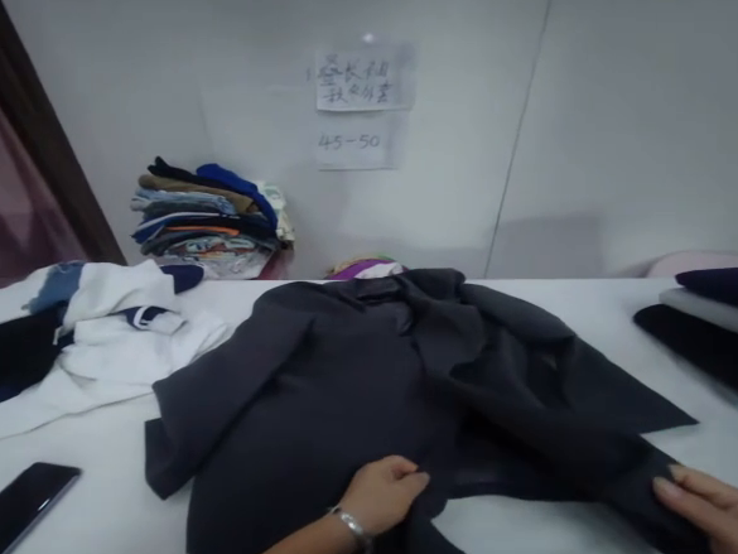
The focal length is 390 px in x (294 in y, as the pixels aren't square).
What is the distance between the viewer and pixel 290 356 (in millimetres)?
588

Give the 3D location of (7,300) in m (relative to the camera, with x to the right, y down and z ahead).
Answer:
(-0.702, 0.055, 0.679)

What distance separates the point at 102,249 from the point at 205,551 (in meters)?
1.886

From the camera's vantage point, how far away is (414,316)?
30.34 inches

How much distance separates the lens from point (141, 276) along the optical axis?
717 mm

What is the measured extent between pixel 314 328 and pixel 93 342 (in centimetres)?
38.7

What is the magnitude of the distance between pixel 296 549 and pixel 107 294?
61.4 centimetres

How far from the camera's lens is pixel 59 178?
5.439 ft

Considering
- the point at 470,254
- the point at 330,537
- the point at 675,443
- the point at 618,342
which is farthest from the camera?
the point at 470,254

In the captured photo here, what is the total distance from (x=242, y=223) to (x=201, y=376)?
843 millimetres

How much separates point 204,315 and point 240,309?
8.5cm

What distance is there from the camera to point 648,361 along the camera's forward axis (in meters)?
0.667

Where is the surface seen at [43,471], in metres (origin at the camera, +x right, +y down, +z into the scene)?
(-0.421, 0.328, 0.410)

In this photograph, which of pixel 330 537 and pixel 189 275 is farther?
pixel 189 275

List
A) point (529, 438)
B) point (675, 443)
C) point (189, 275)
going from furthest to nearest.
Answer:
point (189, 275) > point (675, 443) > point (529, 438)

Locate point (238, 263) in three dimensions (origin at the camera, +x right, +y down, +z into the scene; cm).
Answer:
(-42.9, -5.6, 125.8)

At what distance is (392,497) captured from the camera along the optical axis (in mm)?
335

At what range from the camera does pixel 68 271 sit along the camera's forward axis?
71.4 centimetres

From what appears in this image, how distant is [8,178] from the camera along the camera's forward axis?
149.2 centimetres

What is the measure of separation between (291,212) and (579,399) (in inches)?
50.84

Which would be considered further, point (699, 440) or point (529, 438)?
point (699, 440)

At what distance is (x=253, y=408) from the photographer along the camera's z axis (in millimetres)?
468

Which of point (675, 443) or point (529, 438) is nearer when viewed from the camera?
point (529, 438)
